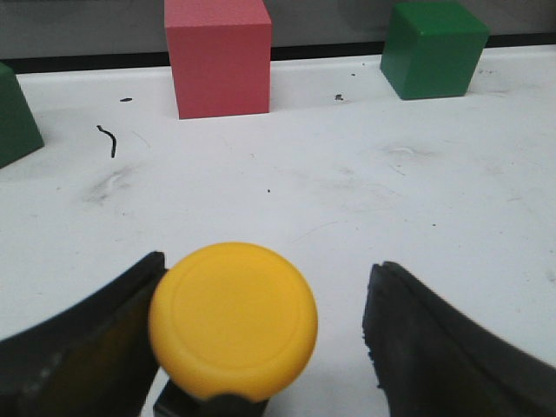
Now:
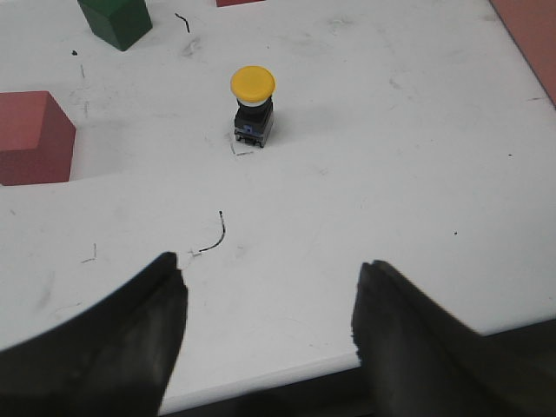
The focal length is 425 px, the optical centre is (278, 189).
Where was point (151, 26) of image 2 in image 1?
[41, 144]
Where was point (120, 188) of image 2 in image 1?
out of view
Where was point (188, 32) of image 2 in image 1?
[112, 158]
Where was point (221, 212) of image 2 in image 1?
out of view
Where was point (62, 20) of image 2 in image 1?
out of view
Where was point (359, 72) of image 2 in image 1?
[472, 251]
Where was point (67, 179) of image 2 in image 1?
out of view
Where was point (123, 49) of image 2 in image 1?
out of view
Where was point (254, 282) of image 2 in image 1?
out of view
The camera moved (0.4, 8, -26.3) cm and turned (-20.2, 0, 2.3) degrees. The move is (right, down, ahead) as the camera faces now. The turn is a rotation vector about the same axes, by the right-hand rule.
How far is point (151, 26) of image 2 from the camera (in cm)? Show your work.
Match in image 1: (41, 144)
Lens distortion: small
Without the rotation = (41, 144) rotated by (20.2, 0, -2.3) degrees = (11, -9)
Shift in x = 11 - 151 = -140 px
Pixels from centre = 11 - 278 = -267 px
Depth = (focal length × move right - pixels from centre × move ahead) / shift = (425 × 0.4 - (-267) × (-26.3)) / (-140) = (170 - 7022.1) / (-140) = -6852.1 / (-140) = 48.9 cm
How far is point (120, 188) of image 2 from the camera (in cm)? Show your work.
Match in image 1: out of view, so can't triangulate
Estimated depth ≈ 40.1 cm
